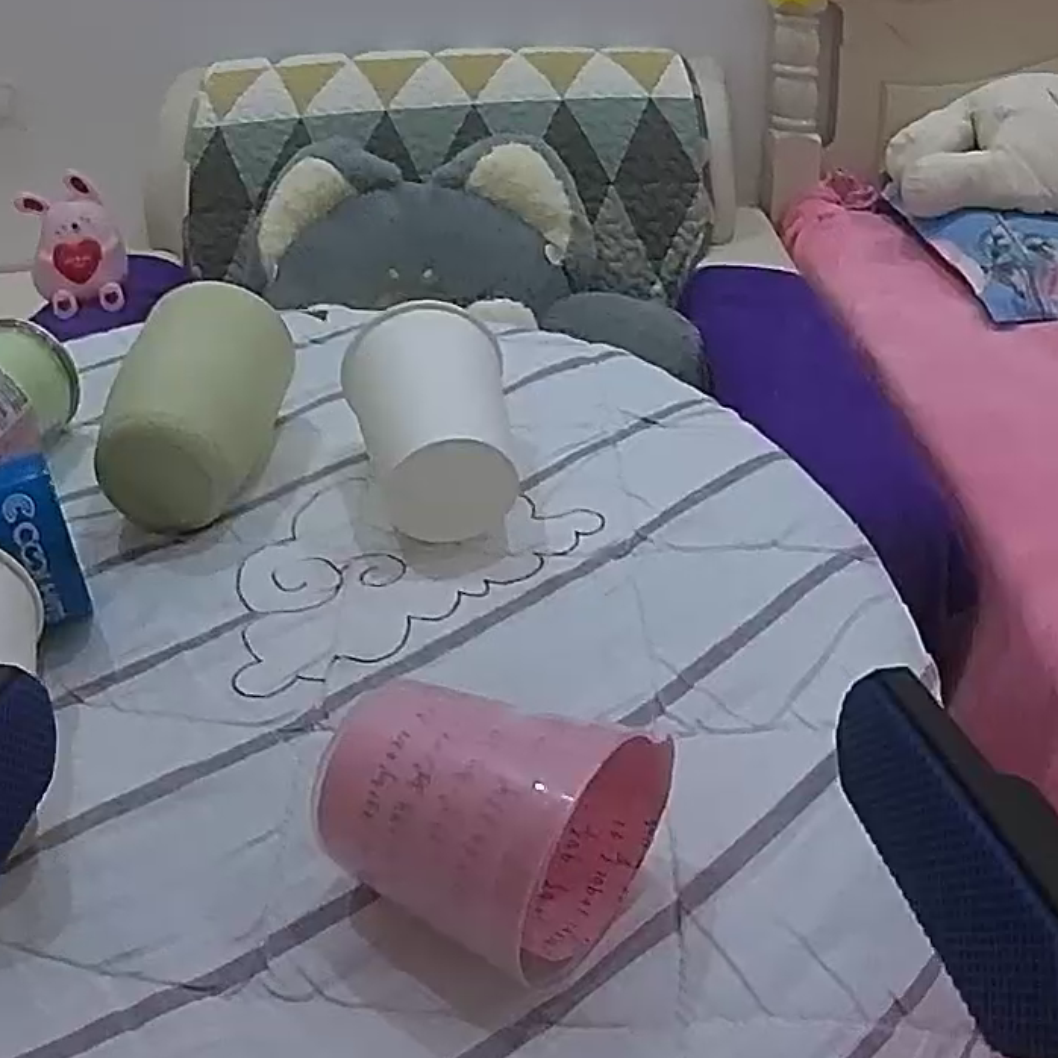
1. When the green cup at (185,434) and the large white paper cup at (422,373) are slid together sideways, which edge of the large white paper cup at (422,373) makes contact, right or left?
Left
2. To slide the large white paper cup at (422,373) horizontally in the image until it touches the green cup at (185,434), which way does the large white paper cup at (422,373) move, left or right?
Left
3. For an observer way out past the large white paper cup at (422,373) and the pink cup at (505,825), facing the camera, which would be the background object, the large white paper cup at (422,373) or the pink cup at (505,825)?
The pink cup
